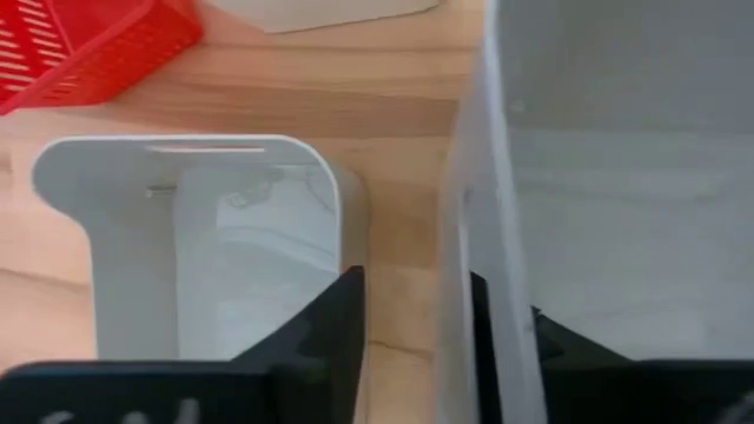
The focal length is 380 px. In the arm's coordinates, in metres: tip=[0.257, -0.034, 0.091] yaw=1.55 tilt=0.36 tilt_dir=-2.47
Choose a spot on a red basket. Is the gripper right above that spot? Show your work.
Red basket: pixel (68, 72)
Where the gripper would land: (438, 232)
Gap right in the picture ≈ -0.181 m
Gap up in the picture ≈ 0.082 m
Picture right, in the arm's axes = (cos(yaw), sin(yaw)) = (cos(1.55), sin(1.55)) = (0.021, 1.000)
Picture up, in the arm's axes = (-sin(yaw), cos(yaw)) = (-1.000, 0.021)
Move = gap right · picture right + gap up · picture up = -0.181 · (0.021, 1.000) + 0.082 · (-1.000, 0.021) = (-0.086, -0.179) m
Target = tip + move = (0.257, -0.034) + (-0.086, -0.179) = (0.171, -0.213) m
Length of the move = √((-0.086)² + (-0.179)²) = 0.199 m
Lined up (within 0.02 m)? 0.199 ≥ 0.02, so no
